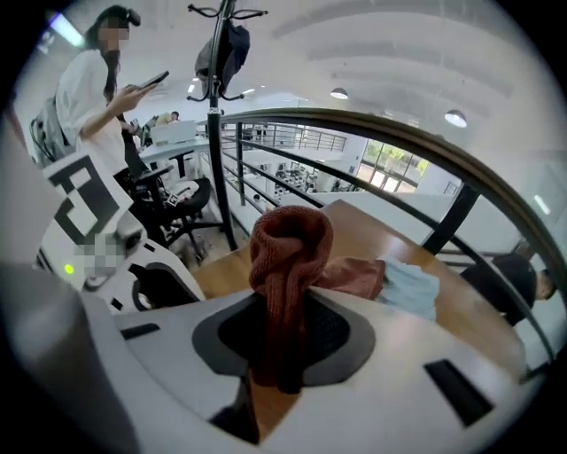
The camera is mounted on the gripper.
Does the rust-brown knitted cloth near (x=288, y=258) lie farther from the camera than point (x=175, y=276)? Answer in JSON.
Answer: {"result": false}
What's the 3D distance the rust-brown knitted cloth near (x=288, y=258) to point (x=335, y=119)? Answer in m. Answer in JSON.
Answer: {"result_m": 0.544}
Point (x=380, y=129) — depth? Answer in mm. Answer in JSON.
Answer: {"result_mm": 315}
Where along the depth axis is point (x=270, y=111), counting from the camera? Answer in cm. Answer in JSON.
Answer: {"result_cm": 62.0}
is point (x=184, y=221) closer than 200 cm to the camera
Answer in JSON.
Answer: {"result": true}
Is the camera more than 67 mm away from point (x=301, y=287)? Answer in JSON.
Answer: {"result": true}
